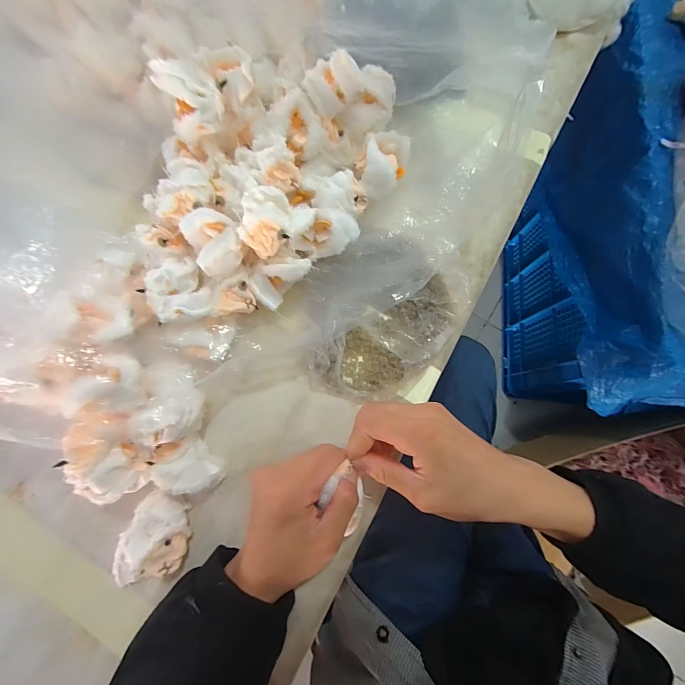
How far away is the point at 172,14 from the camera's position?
353 millimetres

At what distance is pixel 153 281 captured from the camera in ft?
0.98

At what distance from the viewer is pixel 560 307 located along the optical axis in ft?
2.74

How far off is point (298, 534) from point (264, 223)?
24.5cm

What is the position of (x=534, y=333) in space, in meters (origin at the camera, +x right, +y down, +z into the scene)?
(0.530, -0.025, 0.915)

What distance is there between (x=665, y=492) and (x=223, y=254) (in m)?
1.14

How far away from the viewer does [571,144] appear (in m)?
0.77

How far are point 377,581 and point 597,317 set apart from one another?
0.64 m

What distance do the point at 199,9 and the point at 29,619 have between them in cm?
61.4

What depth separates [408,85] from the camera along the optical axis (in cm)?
34.2

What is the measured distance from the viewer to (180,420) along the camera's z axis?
0.28 metres

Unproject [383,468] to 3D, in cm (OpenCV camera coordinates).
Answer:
(3.2, 9.7, 25.7)

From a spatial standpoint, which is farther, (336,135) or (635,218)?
(635,218)

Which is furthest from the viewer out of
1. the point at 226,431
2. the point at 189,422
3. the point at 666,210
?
the point at 666,210

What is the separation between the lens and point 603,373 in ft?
2.08

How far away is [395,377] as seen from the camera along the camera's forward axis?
1.074ft

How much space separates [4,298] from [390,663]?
1.535 ft

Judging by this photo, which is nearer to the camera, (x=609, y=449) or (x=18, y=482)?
(x=18, y=482)

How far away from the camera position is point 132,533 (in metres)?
0.28

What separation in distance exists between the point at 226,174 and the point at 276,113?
7.7cm

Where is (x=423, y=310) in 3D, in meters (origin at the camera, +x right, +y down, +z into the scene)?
(0.083, -0.032, 0.339)

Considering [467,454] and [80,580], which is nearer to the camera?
[467,454]

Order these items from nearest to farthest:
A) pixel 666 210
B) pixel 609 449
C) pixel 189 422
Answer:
pixel 189 422 < pixel 666 210 < pixel 609 449
